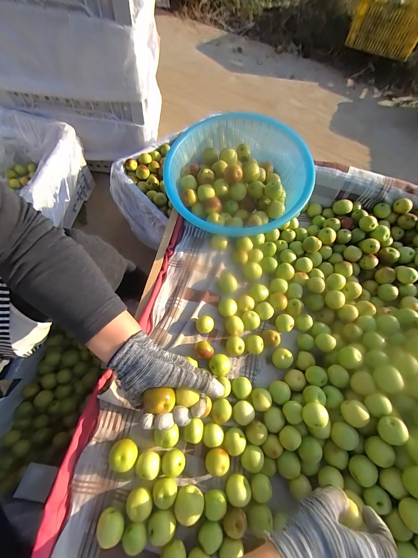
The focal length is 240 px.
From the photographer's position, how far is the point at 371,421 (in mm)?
356

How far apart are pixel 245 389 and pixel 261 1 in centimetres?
164.6

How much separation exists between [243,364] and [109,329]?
240mm

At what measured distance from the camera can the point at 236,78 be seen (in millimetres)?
1132

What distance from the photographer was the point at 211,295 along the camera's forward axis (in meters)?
0.46

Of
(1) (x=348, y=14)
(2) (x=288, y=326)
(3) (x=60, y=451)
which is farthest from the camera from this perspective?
(1) (x=348, y=14)

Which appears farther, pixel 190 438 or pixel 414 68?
pixel 414 68

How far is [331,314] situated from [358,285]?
0.08 metres

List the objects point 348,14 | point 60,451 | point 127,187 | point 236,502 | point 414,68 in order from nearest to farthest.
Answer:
point 236,502, point 60,451, point 127,187, point 348,14, point 414,68

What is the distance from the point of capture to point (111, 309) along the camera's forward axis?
0.29m

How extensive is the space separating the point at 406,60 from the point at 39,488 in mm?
2124

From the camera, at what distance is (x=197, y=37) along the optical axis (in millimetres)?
1341

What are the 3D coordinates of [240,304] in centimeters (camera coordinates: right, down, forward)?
(5.7, 4.7, 44.7)

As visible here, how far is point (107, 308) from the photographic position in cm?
29.1

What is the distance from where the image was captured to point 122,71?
62.7 cm

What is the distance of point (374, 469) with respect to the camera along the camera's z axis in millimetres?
330

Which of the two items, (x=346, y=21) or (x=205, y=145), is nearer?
(x=205, y=145)

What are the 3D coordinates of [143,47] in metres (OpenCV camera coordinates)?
(-0.171, -0.607, 0.638)

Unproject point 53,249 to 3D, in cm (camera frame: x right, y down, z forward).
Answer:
(-17.7, -3.4, 27.7)

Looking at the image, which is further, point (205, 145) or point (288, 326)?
point (205, 145)

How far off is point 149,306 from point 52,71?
64.7 cm

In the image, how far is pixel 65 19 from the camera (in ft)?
1.78

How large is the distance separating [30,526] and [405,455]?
0.59m
